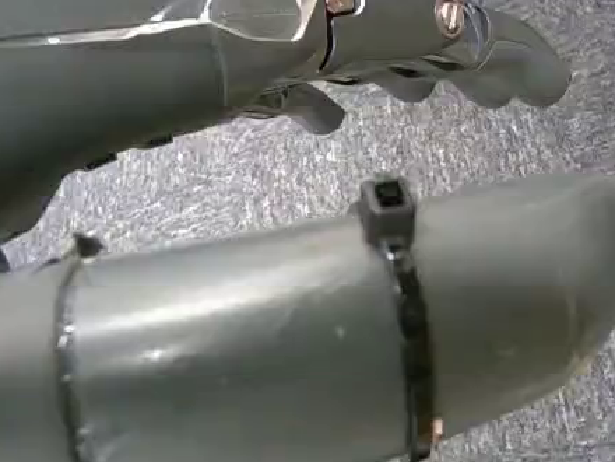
The 3D distance between point (427, 172) and point (474, 445) comes to 0.34 meters.
The 3D distance between point (344, 195) and point (253, 132) comes to 0.22 meters.
The 3D distance between point (407, 164) and point (234, 182) comes to 0.29 meters.
For point (427, 172) versus point (234, 182), the deeper object is point (234, 182).
